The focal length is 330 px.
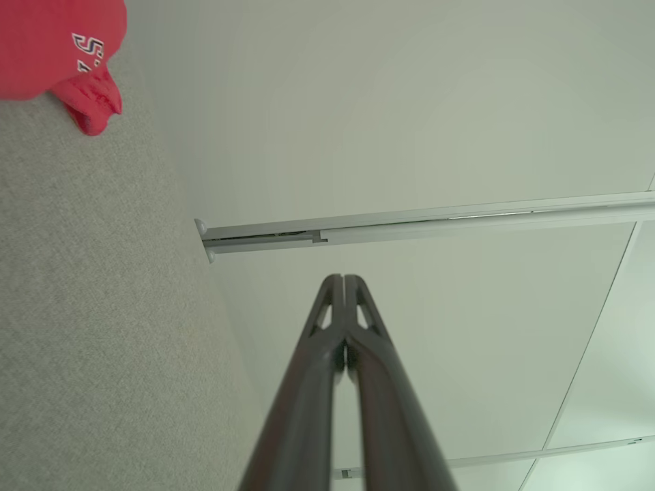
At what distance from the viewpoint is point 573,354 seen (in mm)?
933

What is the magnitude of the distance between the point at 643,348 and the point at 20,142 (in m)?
1.372

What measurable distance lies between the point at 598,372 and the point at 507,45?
0.990 m

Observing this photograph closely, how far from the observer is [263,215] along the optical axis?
28.95 inches

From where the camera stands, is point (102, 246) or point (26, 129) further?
point (102, 246)

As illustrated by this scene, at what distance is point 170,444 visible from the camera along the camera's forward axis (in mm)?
267

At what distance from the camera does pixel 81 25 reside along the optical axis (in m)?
0.172

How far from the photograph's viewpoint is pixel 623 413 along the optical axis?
3.429ft

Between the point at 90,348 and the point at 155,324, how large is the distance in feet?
0.237

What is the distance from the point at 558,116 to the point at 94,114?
2.496 feet

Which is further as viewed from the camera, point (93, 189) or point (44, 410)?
point (93, 189)

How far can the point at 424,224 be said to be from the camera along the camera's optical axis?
0.761 metres

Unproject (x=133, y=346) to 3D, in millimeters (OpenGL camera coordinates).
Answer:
(-137, -72, -240)

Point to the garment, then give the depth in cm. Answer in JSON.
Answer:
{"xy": [17, 47], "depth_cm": 13.6}

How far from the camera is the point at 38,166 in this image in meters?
0.183

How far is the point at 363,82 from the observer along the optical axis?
606 millimetres

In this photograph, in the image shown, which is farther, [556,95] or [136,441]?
[556,95]

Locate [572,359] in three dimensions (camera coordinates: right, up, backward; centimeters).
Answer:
(74.4, -34.5, -94.1)
